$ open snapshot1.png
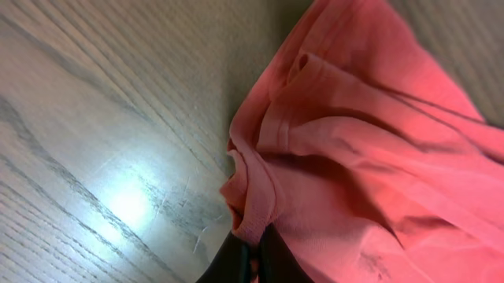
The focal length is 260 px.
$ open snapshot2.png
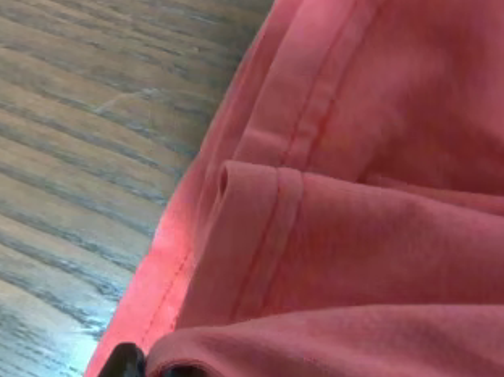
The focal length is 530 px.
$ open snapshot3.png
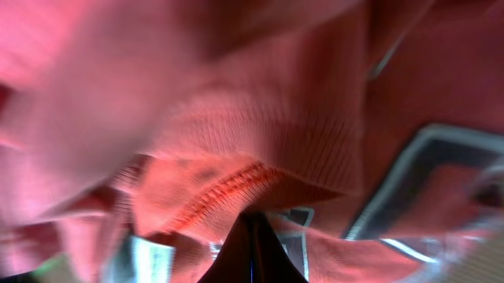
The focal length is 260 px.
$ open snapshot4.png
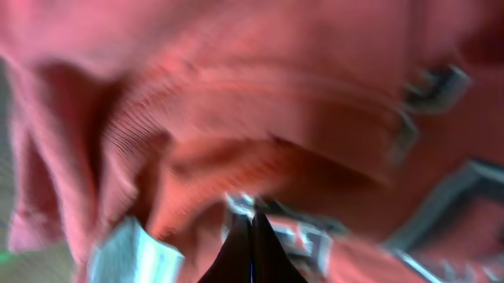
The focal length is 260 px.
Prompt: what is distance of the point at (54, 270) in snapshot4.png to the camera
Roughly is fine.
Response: 24 cm

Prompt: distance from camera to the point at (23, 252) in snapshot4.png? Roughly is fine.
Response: 25 cm

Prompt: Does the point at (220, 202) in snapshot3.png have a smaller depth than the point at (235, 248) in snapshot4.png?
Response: No

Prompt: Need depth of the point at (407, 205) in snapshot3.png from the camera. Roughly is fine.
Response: 11 cm

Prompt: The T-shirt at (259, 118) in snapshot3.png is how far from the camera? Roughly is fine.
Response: 10 cm

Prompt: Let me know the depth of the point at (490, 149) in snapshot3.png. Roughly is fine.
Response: 10 cm

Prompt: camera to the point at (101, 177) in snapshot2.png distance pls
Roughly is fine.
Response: 16 cm

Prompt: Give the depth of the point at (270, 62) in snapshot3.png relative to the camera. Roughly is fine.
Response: 10 cm

